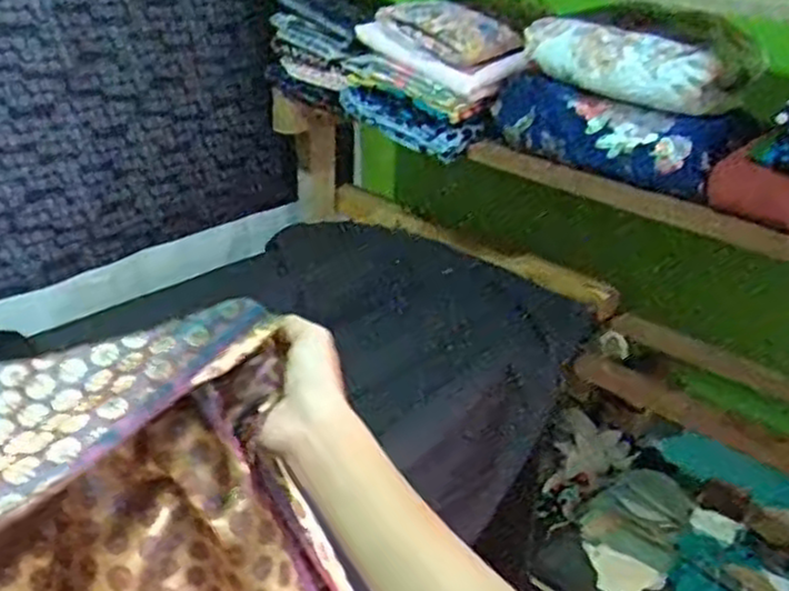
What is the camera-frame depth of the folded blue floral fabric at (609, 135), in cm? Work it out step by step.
Opposite edges: (500, 90), (756, 137)
Real size parallel to the image plane ~ 32.1 cm
Apparent size = sqrt((756 - 500)**2 + (137 - 90)**2) = 260 px
Focal length ~ 780 px
Depth = focal length * real size / apparent size = 780 * 32.1 / 260 = 96.3 cm
